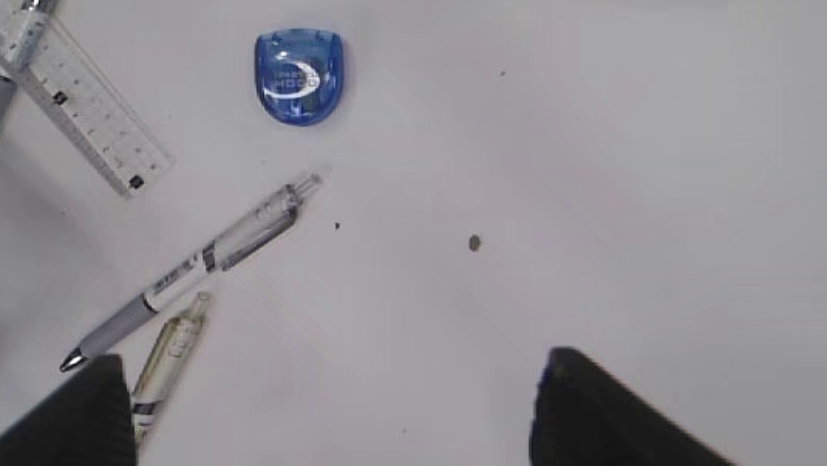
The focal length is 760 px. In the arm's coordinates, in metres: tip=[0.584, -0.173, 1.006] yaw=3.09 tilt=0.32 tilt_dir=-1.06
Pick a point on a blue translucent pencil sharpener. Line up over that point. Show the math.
Blue translucent pencil sharpener: at (299, 61)
Spot straight below the gripper: (405, 195)
Offset right in the image ≈ -0.044 m
Offset up in the image ≈ 0.058 m
Image right, in the arm's axes = (cos(yaw), sin(yaw)) = (cos(3.09), sin(3.09)) = (-0.999, 0.052)
Image up, in the arm's axes = (-sin(yaw), cos(yaw)) = (-0.052, -0.999)
Move = offset right * image right + offset up * image up = -0.044 * (-0.999, 0.052) + 0.058 * (-0.052, -0.999) = (0.041, -0.060) m
New position = tip + move = (0.584, -0.173) + (0.041, -0.060) = (0.625, -0.233) m
Length of the move = sqrt(0.041^2 + (-0.060)^2) = 0.073 m
Lined up already (within 0.02 m)? 0.073 >= 0.02, so no
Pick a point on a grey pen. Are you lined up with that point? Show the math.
Grey pen: at (275, 215)
Spot straight below the gripper: (405, 195)
Offset right in the image ≈ -0.057 m
Offset up in the image ≈ -0.009 m
Image right, in the arm's axes = (cos(yaw), sin(yaw)) = (cos(3.09), sin(3.09)) = (-0.999, 0.052)
Image up, in the arm's axes = (-sin(yaw), cos(yaw)) = (-0.052, -0.999)
Move = offset right * image right + offset up * image up = -0.057 * (-0.999, 0.052) + (-0.009) * (-0.052, -0.999) = (0.057, 0.006) m
New position = tip + move = (0.584, -0.173) + (0.057, 0.006) = (0.641, -0.167) m
Length of the move = sqrt(0.057^2 + 0.006^2) = 0.057 m
Lined up (within 0.02 m)? 0.057 >= 0.02, so no
